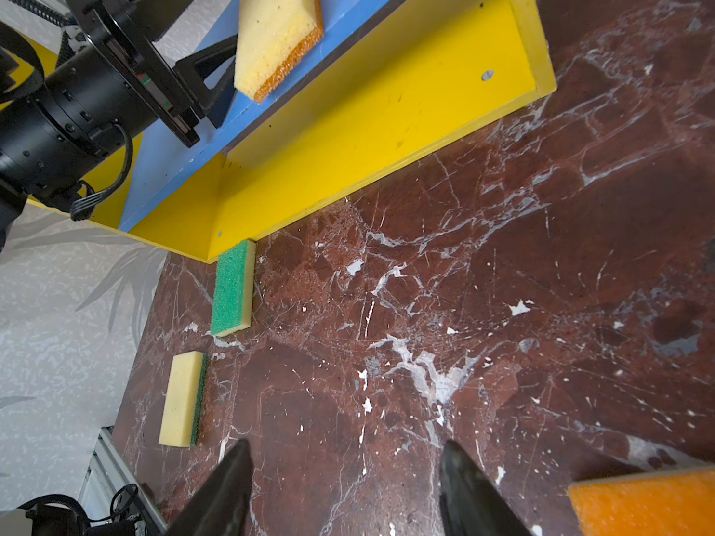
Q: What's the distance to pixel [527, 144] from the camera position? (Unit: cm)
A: ~25.7 centimetres
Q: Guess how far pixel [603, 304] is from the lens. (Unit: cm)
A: ~20.1 centimetres
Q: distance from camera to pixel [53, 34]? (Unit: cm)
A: ~59.0 centimetres
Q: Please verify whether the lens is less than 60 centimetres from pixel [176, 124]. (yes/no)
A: yes
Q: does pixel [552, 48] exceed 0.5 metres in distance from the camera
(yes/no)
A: no
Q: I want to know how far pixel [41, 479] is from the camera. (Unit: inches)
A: ~23.1 inches
